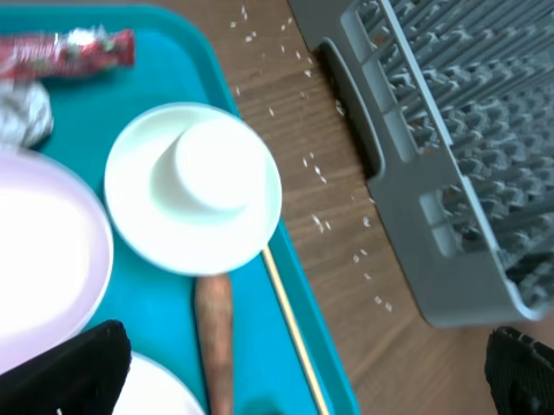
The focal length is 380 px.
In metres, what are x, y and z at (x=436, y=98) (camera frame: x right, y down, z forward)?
(0.202, -0.138, 0.457)

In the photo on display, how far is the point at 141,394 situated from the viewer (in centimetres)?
25.0

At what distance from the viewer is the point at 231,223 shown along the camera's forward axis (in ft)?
0.843

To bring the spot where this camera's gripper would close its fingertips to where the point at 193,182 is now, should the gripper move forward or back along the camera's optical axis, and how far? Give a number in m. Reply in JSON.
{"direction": "forward", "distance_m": 0.124}

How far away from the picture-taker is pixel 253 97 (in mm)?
356

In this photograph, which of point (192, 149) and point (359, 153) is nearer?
point (192, 149)

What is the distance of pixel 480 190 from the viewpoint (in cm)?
43.5

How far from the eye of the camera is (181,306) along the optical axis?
0.279 metres

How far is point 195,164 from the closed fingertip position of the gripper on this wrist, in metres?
0.149

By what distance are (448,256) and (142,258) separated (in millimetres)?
262

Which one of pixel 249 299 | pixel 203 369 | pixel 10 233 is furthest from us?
pixel 249 299

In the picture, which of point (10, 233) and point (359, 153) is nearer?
point (10, 233)

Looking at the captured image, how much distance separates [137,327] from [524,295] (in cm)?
32.5

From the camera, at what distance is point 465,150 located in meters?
0.464

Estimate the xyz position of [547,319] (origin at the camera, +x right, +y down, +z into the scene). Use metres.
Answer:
(0.358, 0.149, 0.461)

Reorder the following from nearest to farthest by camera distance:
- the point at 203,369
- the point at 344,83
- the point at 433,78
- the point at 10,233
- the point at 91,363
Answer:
the point at 91,363 < the point at 10,233 < the point at 203,369 < the point at 344,83 < the point at 433,78

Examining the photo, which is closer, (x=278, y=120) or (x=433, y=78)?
(x=278, y=120)

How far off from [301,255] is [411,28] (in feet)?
1.092

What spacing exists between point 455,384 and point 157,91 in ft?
1.310

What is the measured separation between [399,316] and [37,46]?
0.362m

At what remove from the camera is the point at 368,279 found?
0.360 m

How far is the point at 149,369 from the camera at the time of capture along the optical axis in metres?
0.252

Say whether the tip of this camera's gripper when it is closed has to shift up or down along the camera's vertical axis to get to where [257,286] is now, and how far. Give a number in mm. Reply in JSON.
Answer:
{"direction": "down", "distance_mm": 31}

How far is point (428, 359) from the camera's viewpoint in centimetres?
36.5

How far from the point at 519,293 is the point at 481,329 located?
10.1cm

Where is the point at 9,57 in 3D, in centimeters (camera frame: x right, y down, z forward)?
(-16.0, -9.1, 23.9)

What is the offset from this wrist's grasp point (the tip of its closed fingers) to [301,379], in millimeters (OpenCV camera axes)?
(13, 107, 209)
